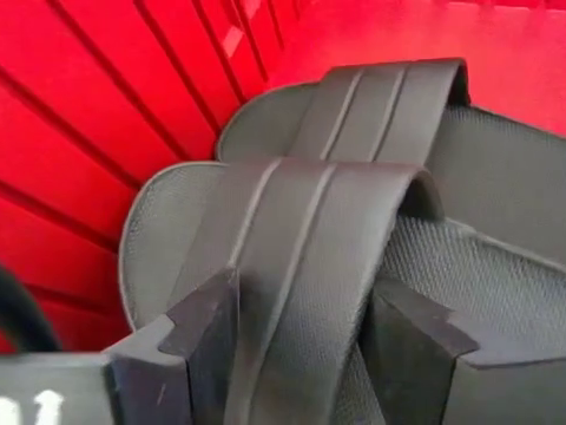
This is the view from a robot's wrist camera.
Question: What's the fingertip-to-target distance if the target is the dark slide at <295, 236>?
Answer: Distance is 0.6 inches.

